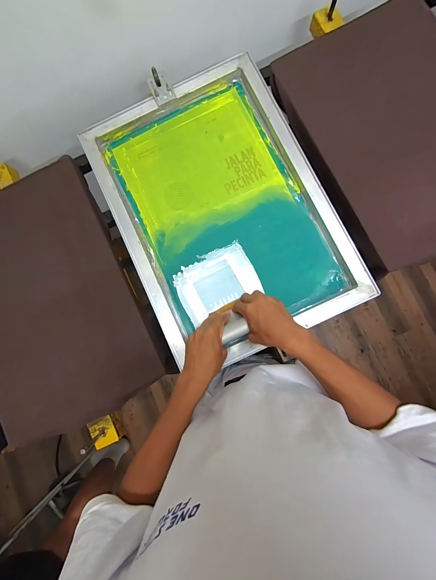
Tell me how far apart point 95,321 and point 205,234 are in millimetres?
350

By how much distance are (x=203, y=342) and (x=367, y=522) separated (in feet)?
0.92

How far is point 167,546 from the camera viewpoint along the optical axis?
188mm

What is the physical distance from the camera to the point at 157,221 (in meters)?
0.57

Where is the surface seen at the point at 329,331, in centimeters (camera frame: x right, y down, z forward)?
(63.6, 23.8, 133.0)

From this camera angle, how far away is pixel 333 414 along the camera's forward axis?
0.922 feet

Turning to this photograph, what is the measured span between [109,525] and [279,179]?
67.7 centimetres

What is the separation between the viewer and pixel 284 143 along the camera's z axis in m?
0.56

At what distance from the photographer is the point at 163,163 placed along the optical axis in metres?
0.59

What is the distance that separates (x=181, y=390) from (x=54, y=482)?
162.7 centimetres

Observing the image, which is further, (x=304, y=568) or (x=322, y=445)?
(x=322, y=445)

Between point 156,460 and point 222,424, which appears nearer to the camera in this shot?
point 222,424

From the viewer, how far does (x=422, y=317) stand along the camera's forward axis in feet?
4.35

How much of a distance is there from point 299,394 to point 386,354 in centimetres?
130.8

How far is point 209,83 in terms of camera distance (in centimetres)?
58.4

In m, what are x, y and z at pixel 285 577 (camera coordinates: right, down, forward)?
(0.042, 0.181, 0.146)

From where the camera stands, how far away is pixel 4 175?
2.117 feet

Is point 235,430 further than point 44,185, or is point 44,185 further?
point 44,185

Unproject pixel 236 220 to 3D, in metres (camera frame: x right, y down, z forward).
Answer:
(0.044, -0.169, 0.562)

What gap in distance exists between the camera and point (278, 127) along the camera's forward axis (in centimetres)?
56.8

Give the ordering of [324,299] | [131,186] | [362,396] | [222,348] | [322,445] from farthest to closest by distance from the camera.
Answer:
[131,186], [324,299], [222,348], [362,396], [322,445]

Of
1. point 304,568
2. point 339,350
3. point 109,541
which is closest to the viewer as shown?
point 304,568

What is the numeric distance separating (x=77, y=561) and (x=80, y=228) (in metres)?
0.62
